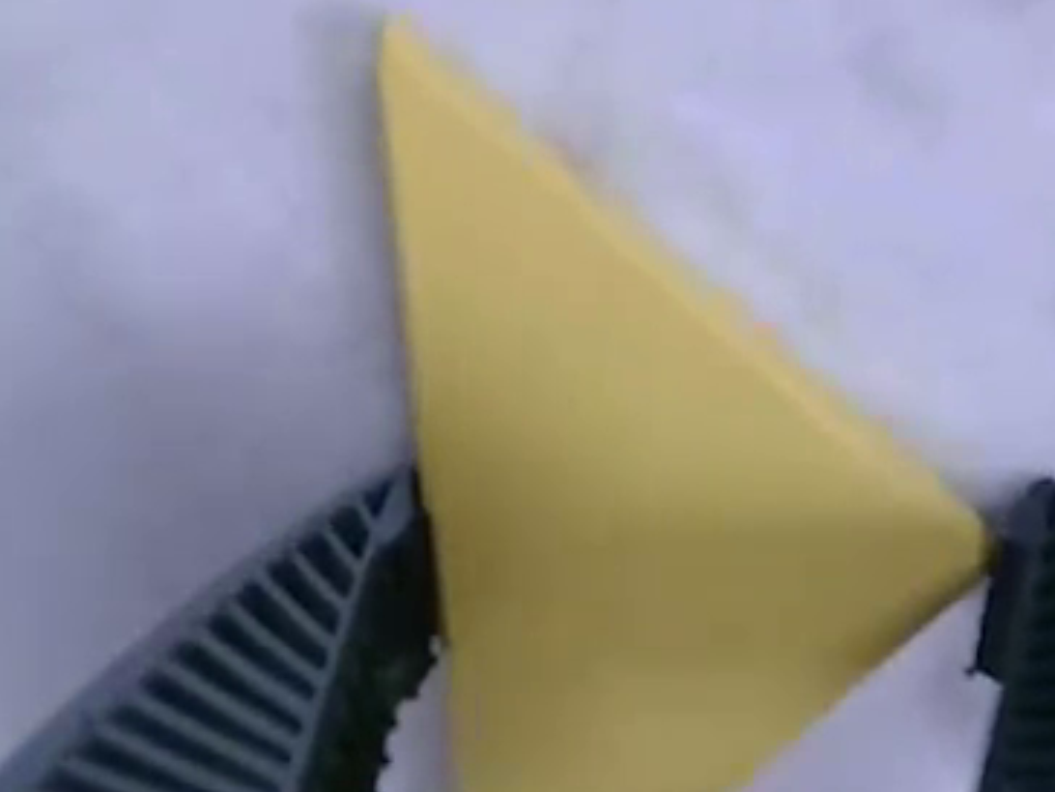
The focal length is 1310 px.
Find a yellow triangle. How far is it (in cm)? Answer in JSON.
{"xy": [685, 549], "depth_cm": 11.6}
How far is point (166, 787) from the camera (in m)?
0.089
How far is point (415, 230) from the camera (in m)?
0.107
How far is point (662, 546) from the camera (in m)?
0.116
